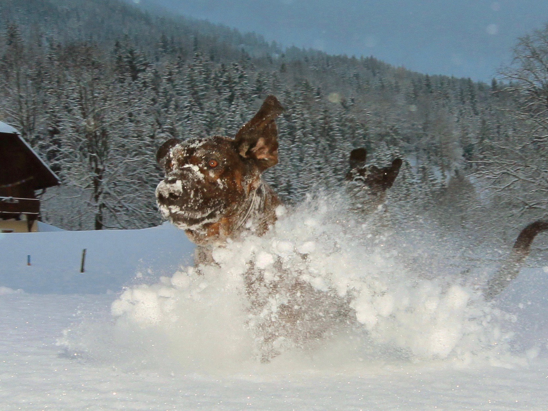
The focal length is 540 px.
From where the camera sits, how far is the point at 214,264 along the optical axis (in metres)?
4.17

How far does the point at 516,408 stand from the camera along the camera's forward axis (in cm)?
291

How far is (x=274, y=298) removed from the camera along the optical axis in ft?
13.1

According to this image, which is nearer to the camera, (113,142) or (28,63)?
(113,142)

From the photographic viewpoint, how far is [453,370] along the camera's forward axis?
3816 millimetres

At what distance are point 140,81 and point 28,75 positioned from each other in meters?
9.83

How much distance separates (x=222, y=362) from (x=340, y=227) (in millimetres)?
1894

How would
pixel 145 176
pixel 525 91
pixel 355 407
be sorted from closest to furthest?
pixel 355 407, pixel 525 91, pixel 145 176

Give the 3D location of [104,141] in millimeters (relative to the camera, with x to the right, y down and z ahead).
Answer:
(-11357, -4294, 35833)

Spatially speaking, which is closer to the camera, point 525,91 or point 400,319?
point 400,319

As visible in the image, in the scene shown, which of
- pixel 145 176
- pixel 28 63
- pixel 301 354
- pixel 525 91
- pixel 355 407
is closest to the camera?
pixel 355 407

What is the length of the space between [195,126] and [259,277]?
1482 inches

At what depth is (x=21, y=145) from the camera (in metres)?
31.4

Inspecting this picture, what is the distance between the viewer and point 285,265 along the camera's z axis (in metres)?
4.09

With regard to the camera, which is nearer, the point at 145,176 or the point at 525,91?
the point at 525,91

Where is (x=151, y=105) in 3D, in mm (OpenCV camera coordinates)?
(-9961, -8134, 43494)

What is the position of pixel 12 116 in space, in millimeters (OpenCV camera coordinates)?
(-20163, -6847, 41062)

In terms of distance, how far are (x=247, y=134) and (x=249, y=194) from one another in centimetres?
47

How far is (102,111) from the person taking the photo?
3692cm

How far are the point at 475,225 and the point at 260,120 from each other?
2224 cm

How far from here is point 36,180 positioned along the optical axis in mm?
33157

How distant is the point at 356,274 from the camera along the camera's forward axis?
4.51 m

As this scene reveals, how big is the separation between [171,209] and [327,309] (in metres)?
1.56
